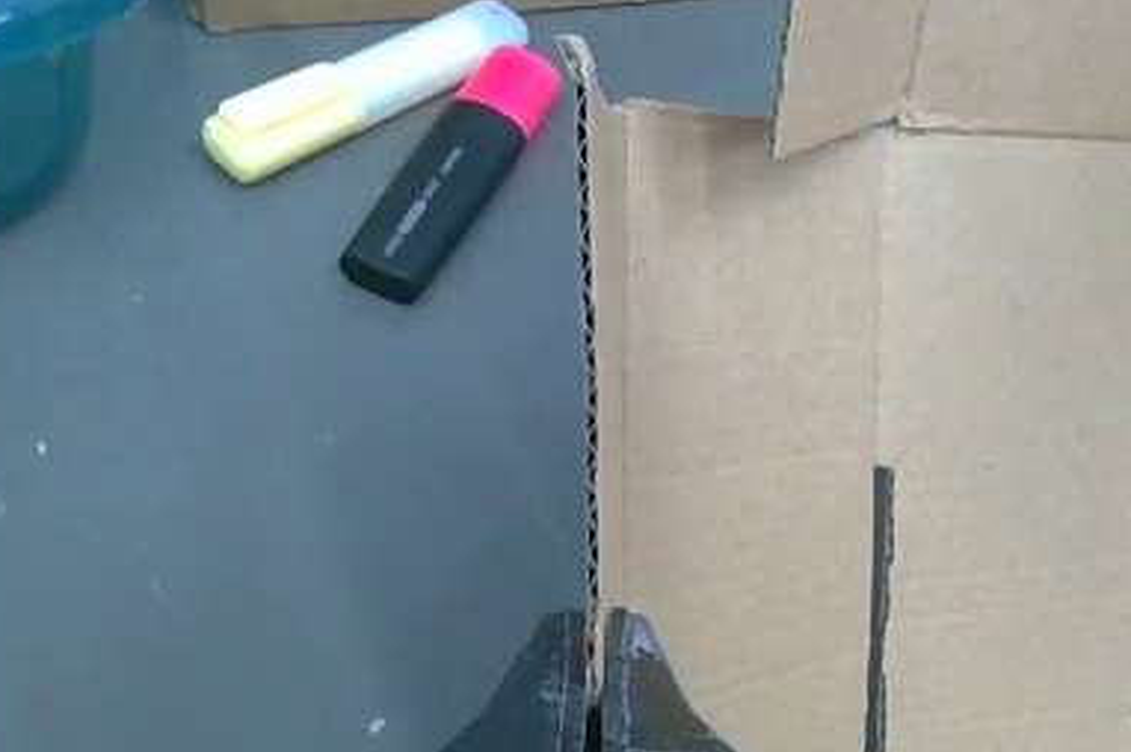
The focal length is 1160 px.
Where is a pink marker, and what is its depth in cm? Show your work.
Location: (478, 137)
Opposite edges: (418, 148), (490, 200)
Size in the image = √((490 - 418)² + (200 - 148)²) = 89 px
Real size ≈ 2.6 cm
Distance = focal length × real size / size in the image = 1160 × 2.6 / 89 = 33.9 cm
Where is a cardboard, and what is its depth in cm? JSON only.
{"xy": [1058, 421], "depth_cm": 22.0}
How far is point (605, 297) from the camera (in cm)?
16.9
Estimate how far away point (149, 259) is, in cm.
31.3
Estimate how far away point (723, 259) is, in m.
0.186
